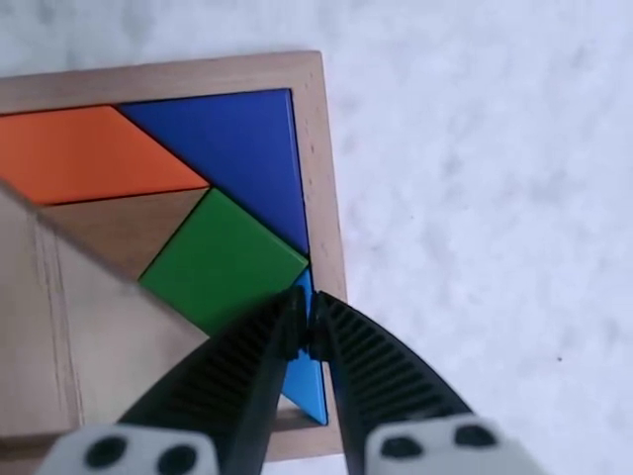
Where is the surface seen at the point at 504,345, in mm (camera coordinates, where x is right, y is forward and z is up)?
(60, 150, -36)

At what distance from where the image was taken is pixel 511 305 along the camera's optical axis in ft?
0.491

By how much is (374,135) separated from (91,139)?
84mm

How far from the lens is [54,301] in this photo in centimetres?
13.9

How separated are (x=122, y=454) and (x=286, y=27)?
0.122 m

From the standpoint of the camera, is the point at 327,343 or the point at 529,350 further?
the point at 529,350

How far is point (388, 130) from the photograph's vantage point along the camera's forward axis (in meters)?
0.143

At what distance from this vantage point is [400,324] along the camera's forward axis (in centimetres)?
14.7

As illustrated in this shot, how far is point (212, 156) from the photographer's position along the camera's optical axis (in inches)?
5.15

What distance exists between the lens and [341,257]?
0.457 feet

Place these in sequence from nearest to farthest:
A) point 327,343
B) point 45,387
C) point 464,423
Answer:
point 464,423 → point 327,343 → point 45,387

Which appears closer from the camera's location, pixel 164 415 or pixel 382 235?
pixel 164 415

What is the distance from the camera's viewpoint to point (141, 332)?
141 millimetres

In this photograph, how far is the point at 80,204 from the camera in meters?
0.130

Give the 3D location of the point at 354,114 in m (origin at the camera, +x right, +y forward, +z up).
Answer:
(0.009, 0.142, 0.039)

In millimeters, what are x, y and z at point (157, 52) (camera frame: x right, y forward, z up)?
(-51, 136, 56)

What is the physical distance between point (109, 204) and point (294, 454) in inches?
3.75

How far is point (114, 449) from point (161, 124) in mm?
88

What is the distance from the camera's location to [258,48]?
0.138 m

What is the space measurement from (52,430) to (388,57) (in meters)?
0.159

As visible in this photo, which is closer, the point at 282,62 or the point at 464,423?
the point at 464,423

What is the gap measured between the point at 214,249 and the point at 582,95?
12.8 cm

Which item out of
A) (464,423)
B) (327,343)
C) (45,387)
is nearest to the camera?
(464,423)
